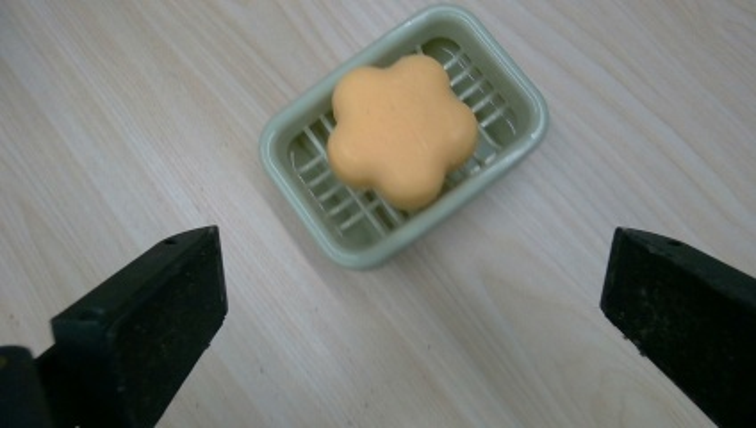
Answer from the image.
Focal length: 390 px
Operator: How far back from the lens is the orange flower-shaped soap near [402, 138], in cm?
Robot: About 15.9 cm.
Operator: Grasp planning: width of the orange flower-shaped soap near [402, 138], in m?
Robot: 0.060 m or so.
